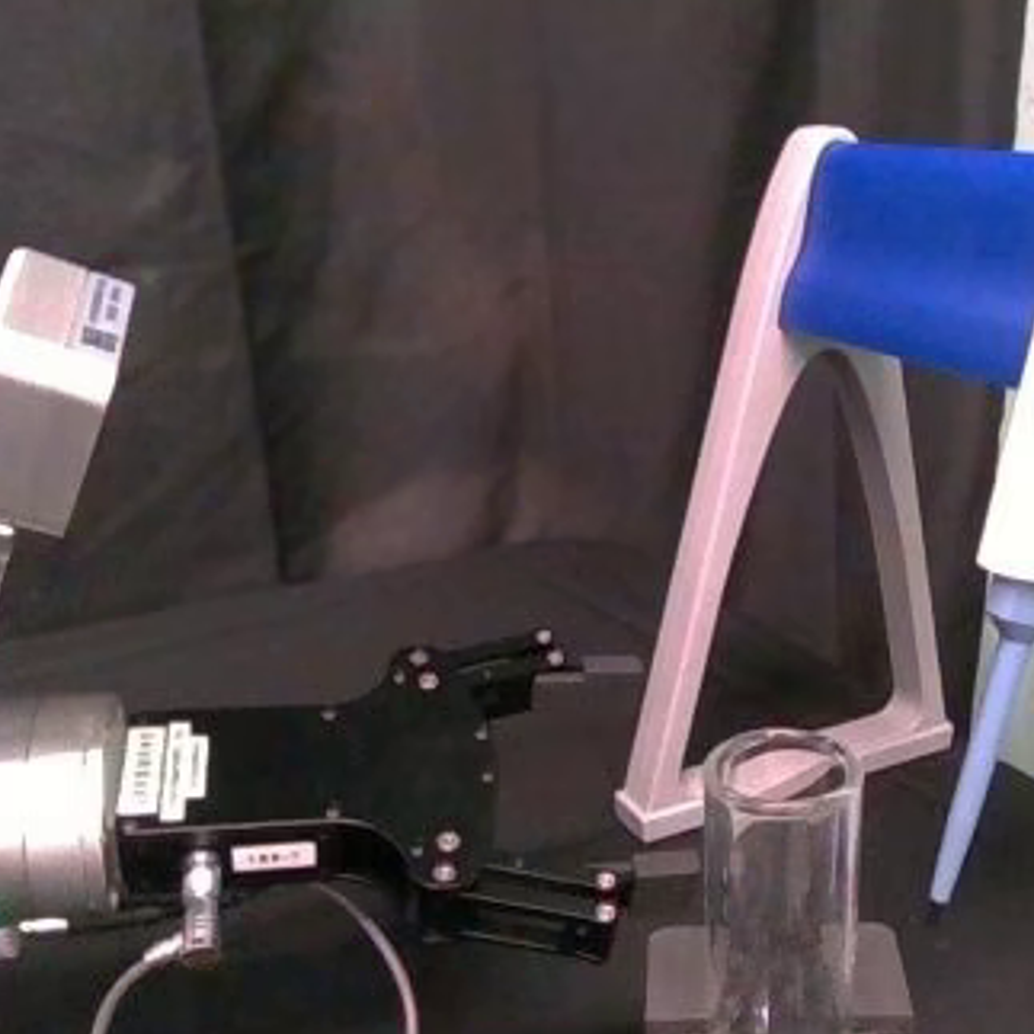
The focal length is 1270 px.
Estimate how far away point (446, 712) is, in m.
0.364
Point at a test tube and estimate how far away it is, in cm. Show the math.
Location: (782, 910)
Edges: (715, 976), (850, 975)
Apparent size = sqrt((850 - 715)**2 + (976 - 975)**2) = 135 px
Real size ~ 1.5 cm
Distance = focal length * real size / apparent size = 1270 * 1.5 / 135 = 14.1 cm
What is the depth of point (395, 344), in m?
0.762
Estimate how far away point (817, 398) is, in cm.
87.4
